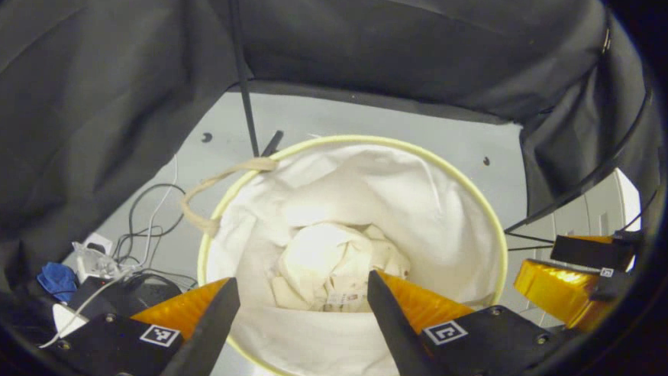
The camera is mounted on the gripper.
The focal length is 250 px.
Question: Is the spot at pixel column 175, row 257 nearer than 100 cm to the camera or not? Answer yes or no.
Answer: Yes.

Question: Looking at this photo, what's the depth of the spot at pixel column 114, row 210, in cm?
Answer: Maybe 64.3 cm.

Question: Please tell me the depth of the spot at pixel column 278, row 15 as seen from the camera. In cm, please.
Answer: Somewhere near 61.3 cm.

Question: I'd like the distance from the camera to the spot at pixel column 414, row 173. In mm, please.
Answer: The depth is 357 mm.

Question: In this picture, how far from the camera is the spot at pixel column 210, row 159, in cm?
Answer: Somewhere near 83.9 cm.

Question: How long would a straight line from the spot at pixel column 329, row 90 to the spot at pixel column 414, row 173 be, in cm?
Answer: 79.7 cm or so.

